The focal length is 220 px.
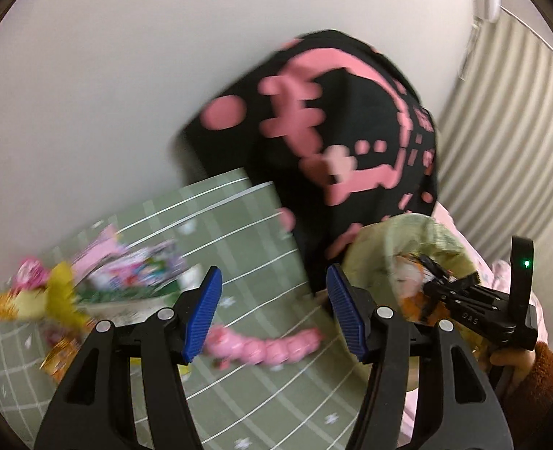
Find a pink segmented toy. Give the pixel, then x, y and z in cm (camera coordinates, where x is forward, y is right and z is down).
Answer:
(268, 348), at (21.4, -0.8, 13.2)

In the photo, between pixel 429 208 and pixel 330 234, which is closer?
pixel 330 234

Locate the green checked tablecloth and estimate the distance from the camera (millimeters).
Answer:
[239,402], 177 millimeters

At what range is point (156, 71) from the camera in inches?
5.94

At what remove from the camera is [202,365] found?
19.5 centimetres

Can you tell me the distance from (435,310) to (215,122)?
0.349 metres

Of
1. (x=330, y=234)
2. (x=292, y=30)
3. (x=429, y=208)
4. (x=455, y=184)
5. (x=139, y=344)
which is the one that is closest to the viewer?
(x=139, y=344)

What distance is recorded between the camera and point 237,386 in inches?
7.48

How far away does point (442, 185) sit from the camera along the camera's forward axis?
154.0 centimetres

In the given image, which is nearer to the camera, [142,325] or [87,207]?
[142,325]

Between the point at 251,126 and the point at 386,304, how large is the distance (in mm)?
246

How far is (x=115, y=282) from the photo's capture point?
18.0 centimetres

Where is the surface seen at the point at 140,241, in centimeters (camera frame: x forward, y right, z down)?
(20.9, -14.7, 1.9)

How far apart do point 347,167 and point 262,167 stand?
108 millimetres

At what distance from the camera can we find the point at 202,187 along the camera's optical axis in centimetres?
25.5

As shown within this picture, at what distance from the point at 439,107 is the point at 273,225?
1697 mm

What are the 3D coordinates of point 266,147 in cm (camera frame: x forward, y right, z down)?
(26.7, -1.3, -9.6)

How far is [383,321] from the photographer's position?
0.228 ft

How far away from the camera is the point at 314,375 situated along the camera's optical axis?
22.2 centimetres
